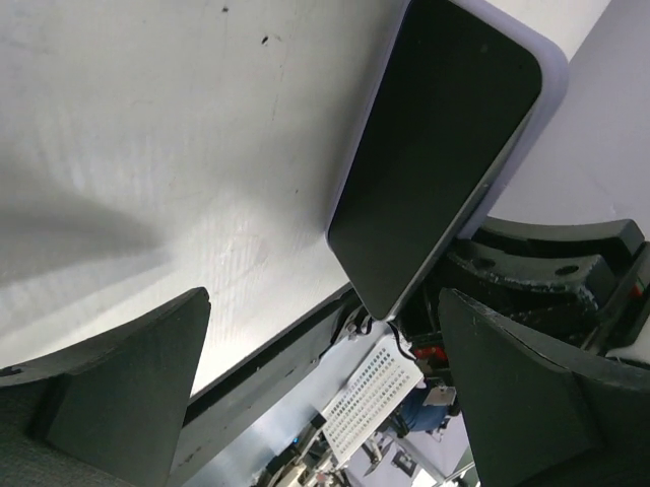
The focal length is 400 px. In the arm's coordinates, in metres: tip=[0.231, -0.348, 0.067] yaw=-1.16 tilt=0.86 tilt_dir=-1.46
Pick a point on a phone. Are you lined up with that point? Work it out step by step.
Phone: at (472, 85)
Going straight down, the gripper lands at: (232, 218)
Gap right in the image ≈ 0.079 m
Gap up in the image ≈ 0.045 m
Image right, in the arm's axes = (cos(yaw), sin(yaw)) = (cos(-1.16), sin(-1.16)) = (0.399, -0.917)
Image up, in the arm's axes = (-sin(yaw), cos(yaw)) = (0.917, 0.399)
Move = gap right × image right + gap up × image up = 0.079 × (0.399, -0.917) + 0.045 × (0.917, 0.399) = (0.073, -0.054) m
Goal = tip + move = (0.231, -0.348) + (0.073, -0.054) = (0.304, -0.402) m
Distance to move = √(0.073² + (-0.054)²) = 0.091 m
Lined up (within 0.02 m)? 0.091 ≥ 0.02, so no
